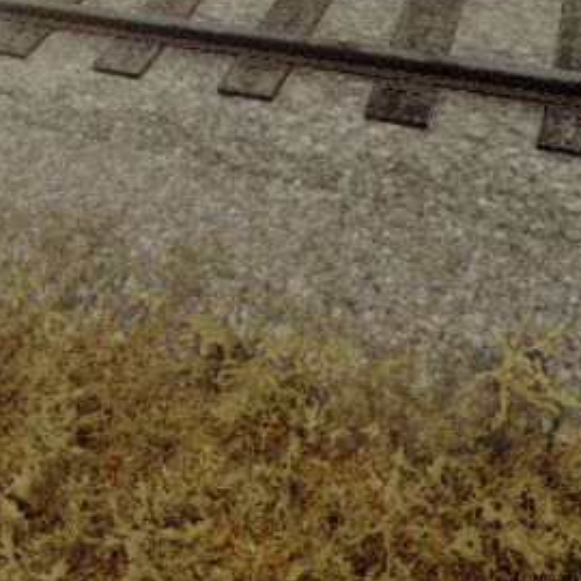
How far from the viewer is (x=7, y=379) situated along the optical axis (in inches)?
169

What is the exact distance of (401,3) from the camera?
5.46m

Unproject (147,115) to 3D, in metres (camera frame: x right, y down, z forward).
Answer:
(-1.06, -1.30, 4.84)

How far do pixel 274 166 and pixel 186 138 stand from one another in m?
0.69

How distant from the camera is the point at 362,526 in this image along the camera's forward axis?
3.82 metres

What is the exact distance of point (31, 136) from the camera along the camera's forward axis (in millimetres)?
4916

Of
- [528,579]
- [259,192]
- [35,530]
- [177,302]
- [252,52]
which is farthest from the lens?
[252,52]

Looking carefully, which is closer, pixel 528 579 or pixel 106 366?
pixel 528 579

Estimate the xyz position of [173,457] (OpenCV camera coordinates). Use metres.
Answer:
(-0.70, 0.94, 4.04)

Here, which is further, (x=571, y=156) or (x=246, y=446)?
(x=571, y=156)

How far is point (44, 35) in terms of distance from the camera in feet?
17.6

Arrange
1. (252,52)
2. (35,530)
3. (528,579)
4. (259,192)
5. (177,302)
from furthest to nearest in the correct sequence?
(252,52) → (259,192) → (177,302) → (35,530) → (528,579)

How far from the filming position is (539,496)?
11.4ft

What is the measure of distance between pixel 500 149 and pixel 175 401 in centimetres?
254

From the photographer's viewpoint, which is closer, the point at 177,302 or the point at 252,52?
the point at 177,302

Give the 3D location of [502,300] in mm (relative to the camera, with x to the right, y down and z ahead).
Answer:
(1127, 23, 3985)

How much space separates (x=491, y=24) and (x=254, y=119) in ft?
6.56

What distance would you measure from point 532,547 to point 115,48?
4.32 m

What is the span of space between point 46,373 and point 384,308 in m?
2.11

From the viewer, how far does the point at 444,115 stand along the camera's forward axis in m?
4.66

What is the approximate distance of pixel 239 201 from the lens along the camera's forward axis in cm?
447

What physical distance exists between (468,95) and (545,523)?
107 inches

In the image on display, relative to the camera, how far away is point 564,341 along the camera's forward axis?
3.85m
